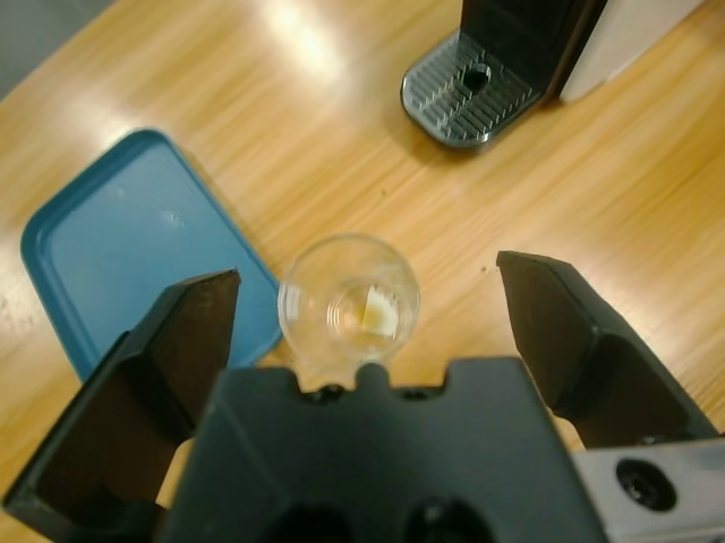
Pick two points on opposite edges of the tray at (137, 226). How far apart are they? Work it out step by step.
Physical size: about 17.7 cm
Opposite edges: (63, 345), (230, 219)
Size in pixels = sqrt((230 - 63)^2 + (345 - 219)^2) = 209 px
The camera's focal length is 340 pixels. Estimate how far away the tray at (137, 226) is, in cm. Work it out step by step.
Distance = focal length * physical size / size in pixels = 340 * 17.7 / 209 = 28.8 cm
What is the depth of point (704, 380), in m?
0.207
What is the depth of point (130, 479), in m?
0.069
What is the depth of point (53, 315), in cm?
28.4
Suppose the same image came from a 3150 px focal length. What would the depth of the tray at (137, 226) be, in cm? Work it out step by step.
Distance = focal length * physical size / size in pixels = 3150 * 17.7 / 209 = 266.8 cm
